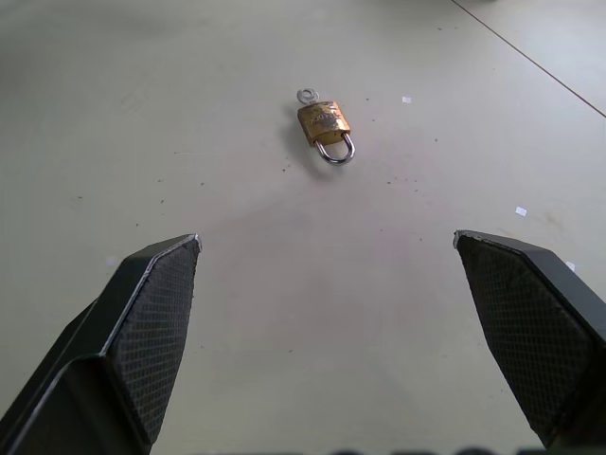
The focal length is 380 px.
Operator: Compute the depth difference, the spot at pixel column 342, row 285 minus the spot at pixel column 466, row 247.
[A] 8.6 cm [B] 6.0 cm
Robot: [B]
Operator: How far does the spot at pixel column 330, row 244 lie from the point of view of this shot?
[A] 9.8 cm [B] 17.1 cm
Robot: [B]
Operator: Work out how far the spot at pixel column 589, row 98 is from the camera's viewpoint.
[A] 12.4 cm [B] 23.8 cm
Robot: [B]
